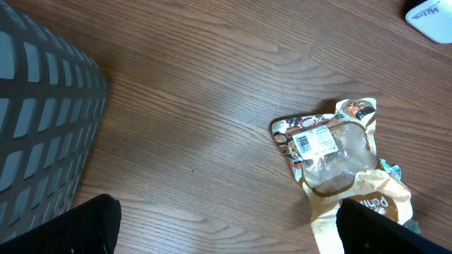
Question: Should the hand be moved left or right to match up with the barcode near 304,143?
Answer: right

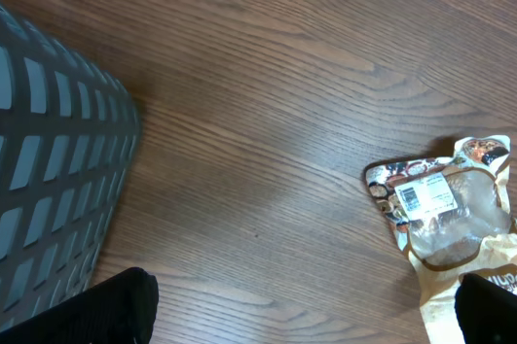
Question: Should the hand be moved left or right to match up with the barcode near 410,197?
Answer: right

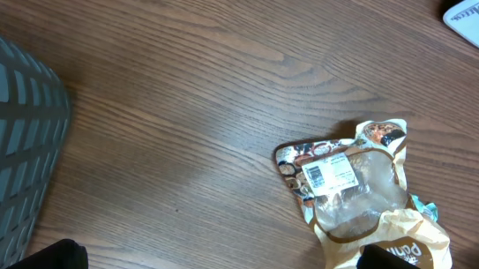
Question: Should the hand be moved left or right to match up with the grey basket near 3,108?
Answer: left

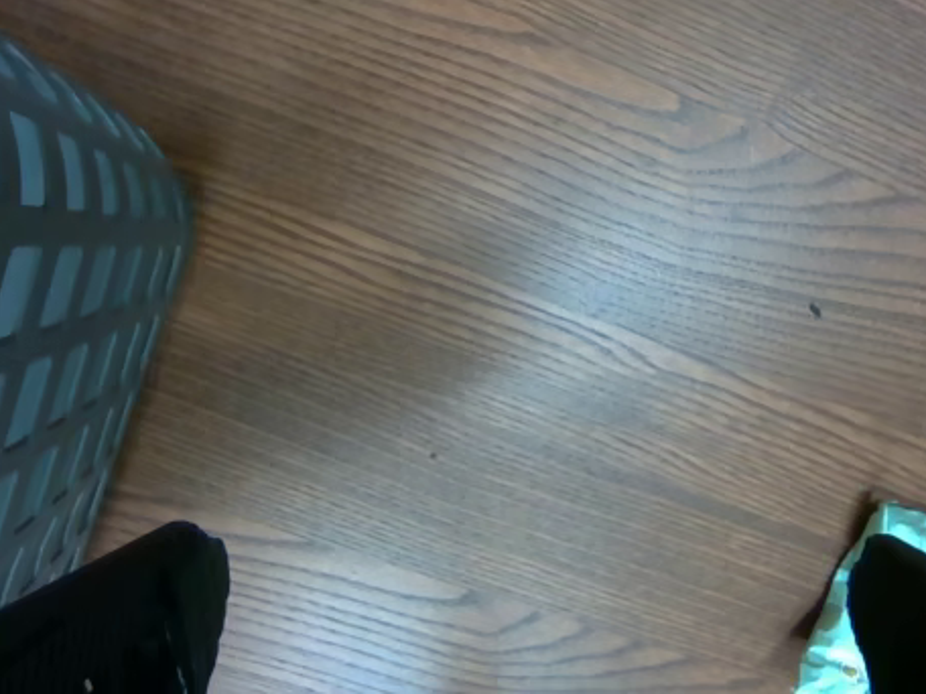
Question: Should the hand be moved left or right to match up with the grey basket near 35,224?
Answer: left

